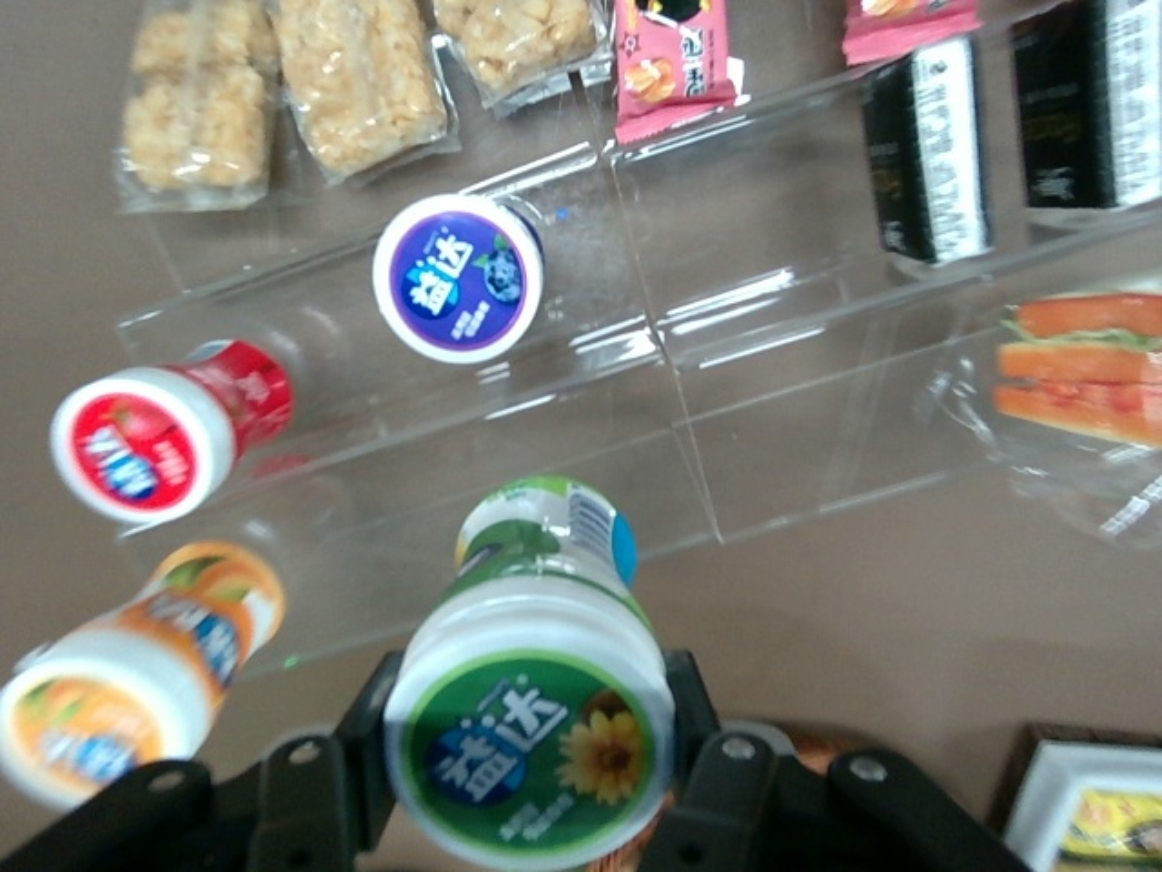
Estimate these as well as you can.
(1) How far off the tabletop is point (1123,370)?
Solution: 192 mm
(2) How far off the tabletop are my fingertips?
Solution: 272 mm
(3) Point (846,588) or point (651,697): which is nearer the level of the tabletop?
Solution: point (846,588)
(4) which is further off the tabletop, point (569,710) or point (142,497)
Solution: point (569,710)
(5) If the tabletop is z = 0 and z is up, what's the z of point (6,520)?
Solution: 0 mm
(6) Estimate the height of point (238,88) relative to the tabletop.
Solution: 49 mm
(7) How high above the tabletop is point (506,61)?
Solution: 58 mm
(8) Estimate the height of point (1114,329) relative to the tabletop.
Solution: 187 mm
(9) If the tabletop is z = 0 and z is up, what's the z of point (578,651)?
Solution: 297 mm
